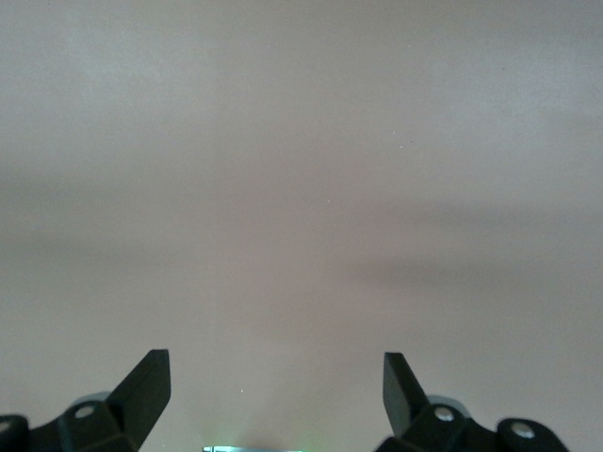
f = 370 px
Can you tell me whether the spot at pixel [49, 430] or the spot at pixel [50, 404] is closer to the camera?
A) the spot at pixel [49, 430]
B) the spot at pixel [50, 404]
A
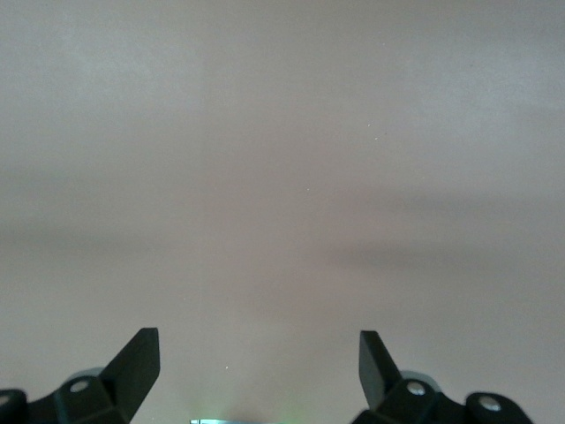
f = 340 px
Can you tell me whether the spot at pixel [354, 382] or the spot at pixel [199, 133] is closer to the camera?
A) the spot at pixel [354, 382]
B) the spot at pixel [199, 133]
B
